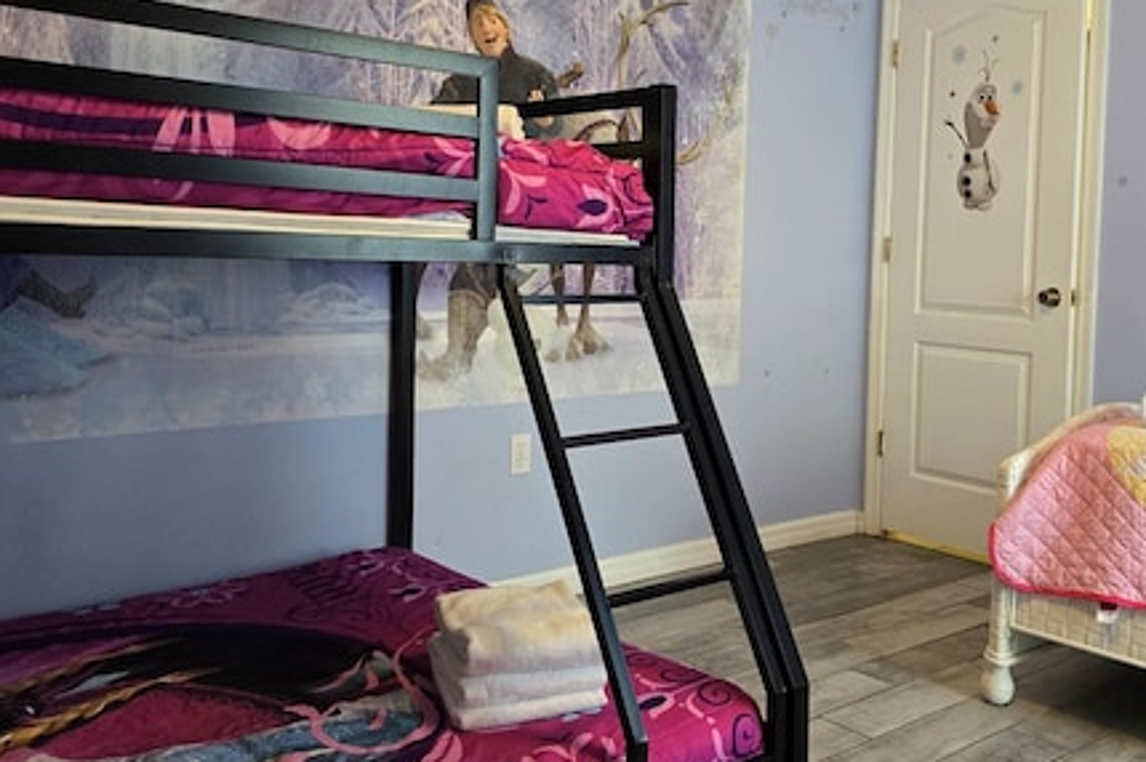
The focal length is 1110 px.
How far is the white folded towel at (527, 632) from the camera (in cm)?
187.5
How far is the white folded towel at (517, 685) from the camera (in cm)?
184.2
